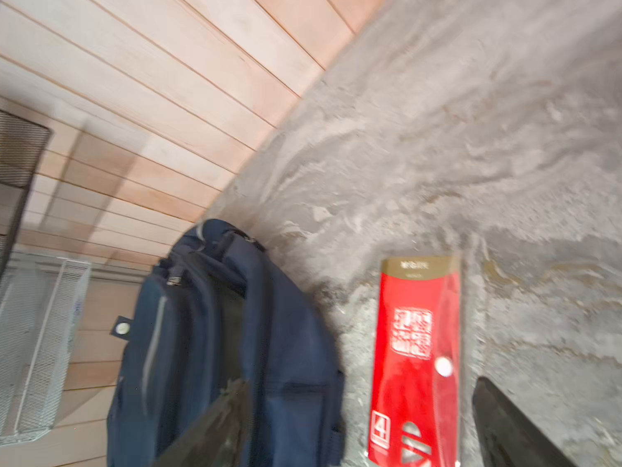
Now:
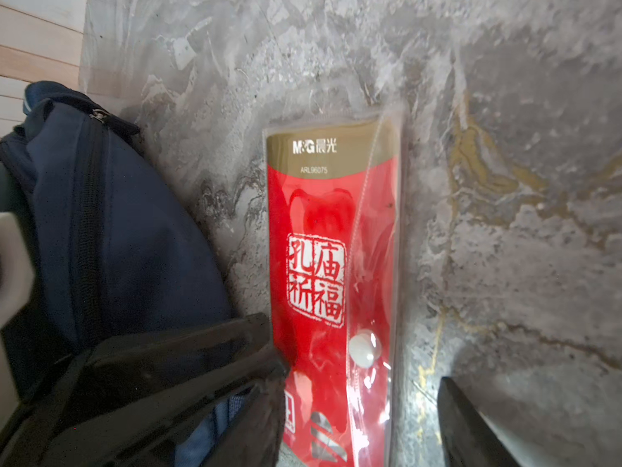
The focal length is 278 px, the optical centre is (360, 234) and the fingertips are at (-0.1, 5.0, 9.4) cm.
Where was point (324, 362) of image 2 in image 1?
[416, 382]
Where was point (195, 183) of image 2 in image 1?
[313, 284]
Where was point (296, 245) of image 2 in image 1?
[400, 314]
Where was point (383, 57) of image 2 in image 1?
[449, 231]
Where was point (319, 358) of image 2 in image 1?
[412, 380]
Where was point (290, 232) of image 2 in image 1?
[397, 307]
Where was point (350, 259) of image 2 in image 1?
[435, 319]
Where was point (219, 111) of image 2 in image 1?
[344, 244]
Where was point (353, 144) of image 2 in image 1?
[438, 265]
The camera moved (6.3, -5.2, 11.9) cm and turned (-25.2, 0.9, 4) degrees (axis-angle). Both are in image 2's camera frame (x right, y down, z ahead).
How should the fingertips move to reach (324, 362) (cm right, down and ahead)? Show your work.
Same point in image 1: (416, 382)
Lens distortion: small
With the camera's turn undone = (416, 382) rotated by (25.2, -0.9, -4) degrees = (410, 244)
Disparity in y = 244 - 362 = -118 px
Pixels from centre = 244 - 234 = 10 px
Depth = (focal length * move down - pixels from centre * move ahead) / disparity = (278 * (-5.2) - 10 * 11.9) / (-118) = (-1445.6 - 119) / (-118) = -1564.6 / (-118) = 13.3 cm
Right of the camera ≈ -1.7 cm
Down from the camera ≈ 5.8 cm
From the fingertips = (right, down, depth) - fingertips = (-1.7, 5.8, 13.3) - (-0.1, 5.0, 9.4) = (-1.6, 0.8, 3.9) cm
Between the fingers? no
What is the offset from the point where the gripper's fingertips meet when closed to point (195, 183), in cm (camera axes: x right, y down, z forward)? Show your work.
Same point in image 1: (313, 284)
Lens distortion: small
With the camera's turn undone = (313, 284) rotated by (25.2, -0.9, -4) degrees = (307, 163)
Disparity in x = 307 - 195 = 112 px
Pixels from centre = 307 - 360 = -53 px
Depth = (focal length * move right - pixels from centre * move ahead) / disparity = (278 * 6.3 - (-53) * 11.9) / 112 = (1751.4 - (-630.7)) / 112 = 2382.1 / 112 = 21.3 cm
Right of the camera ≈ -12.6 cm
Down from the camera ≈ -3.6 cm
From the fingertips = (right, down, depth) - fingertips = (-12.6, -3.6, 21.3) - (-0.1, 5.0, 9.4) = (-12.5, -8.6, 11.9) cm
Between the fingers? no
